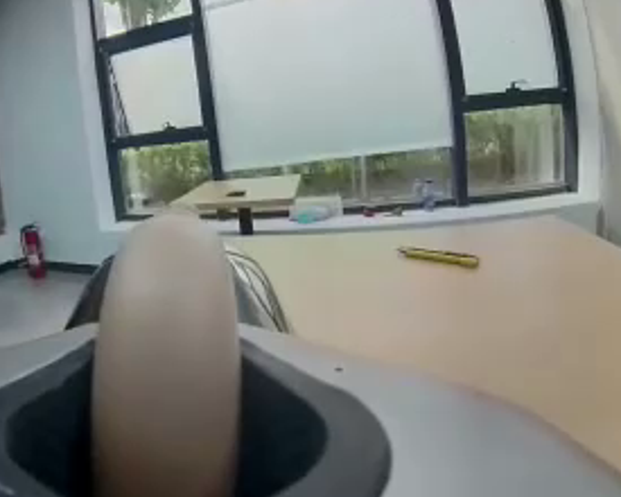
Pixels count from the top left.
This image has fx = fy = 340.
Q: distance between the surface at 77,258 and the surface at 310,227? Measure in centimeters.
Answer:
190.1
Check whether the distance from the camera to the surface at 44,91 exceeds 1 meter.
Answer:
yes
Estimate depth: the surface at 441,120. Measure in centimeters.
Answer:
234.8
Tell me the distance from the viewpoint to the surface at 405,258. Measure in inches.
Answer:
30.8
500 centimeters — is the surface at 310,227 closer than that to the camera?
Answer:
yes
